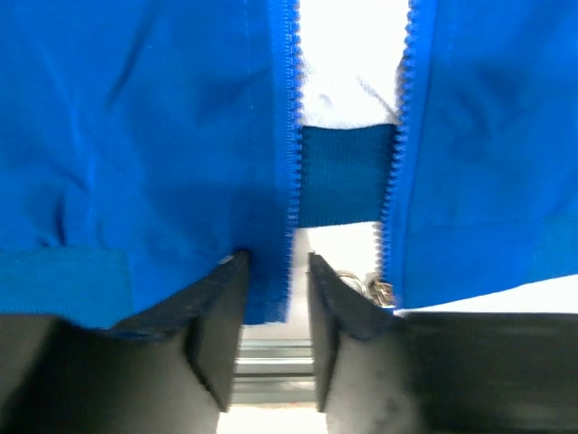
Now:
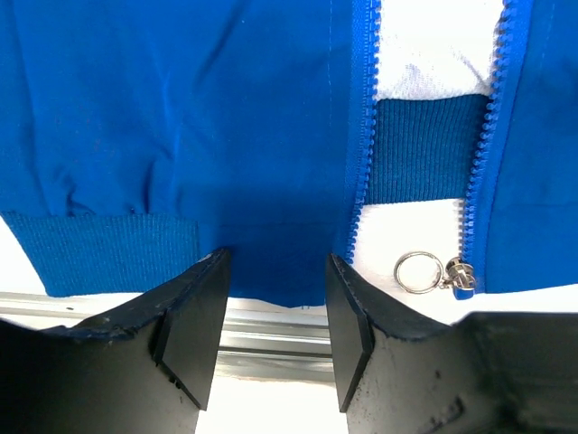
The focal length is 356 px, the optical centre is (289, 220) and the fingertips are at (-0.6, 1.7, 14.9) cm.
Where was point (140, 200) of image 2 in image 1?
[53, 232]
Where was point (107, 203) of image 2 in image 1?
[16, 238]
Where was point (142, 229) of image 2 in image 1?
[59, 262]
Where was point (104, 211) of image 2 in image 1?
[12, 246]
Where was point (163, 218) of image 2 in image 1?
[82, 249]
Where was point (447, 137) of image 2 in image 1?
[363, 165]
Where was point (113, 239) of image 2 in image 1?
[25, 274]
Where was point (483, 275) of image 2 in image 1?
[402, 292]
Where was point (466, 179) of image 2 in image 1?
[381, 204]
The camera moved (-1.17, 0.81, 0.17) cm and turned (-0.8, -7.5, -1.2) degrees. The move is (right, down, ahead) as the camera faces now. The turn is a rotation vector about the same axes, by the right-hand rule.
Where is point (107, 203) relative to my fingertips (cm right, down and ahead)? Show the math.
Match in image 1: (16, 238)
Lens distortion: too large to triangulate
Depth by eye ≈ 14.1 cm
Right of the camera = (x − centre x) × depth ÷ focal length = (107 − 289) × 14.1 ÷ 356 = -7.2 cm
Down from the camera = (y − centre y) × depth ÷ focal length = (203 − 220) × 14.1 ÷ 356 = -0.7 cm
Offset = (right, down, depth) − fingertips = (-7.2, -0.7, 14.1) − (-0.6, 1.7, 14.9) = (-6.6, -2.4, -0.8) cm
Would closing now pinch that exact spot? no
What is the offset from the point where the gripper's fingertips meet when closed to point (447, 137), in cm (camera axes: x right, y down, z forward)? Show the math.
Match in image 1: (363, 165)
Lens distortion: small
Corrected for the turn = (363, 165) rotated by (0.8, 7.5, 1.2) degrees = (415, 160)
Disparity in x = 415 − 447 = -32 px
Pixels from centre = 415 − 289 = 126 px
Depth = (focal length × move right − pixels from centre × move ahead) ÷ disparity = (356 × (-1.17) − 126 × 0.17) ÷ (-32) = (-416.52 − 21.42) ÷ (-32) = -437.94 ÷ (-32) = 13.7 cm
Right of the camera = (x − centre x) × depth ÷ focal length = (447 − 289) × 13.7 ÷ 356 = 6.1 cm
Down from the camera = (y − centre y) × depth ÷ focal length = (137 − 220) × 13.7 ÷ 356 = -3.2 cm
Offset = (right, down, depth) − fingertips = (6.1, -3.2, 13.7) − (-0.6, 1.7, 14.9) = (6.7, -4.9, -1.2) cm
Would closing now pinch that exact spot? no
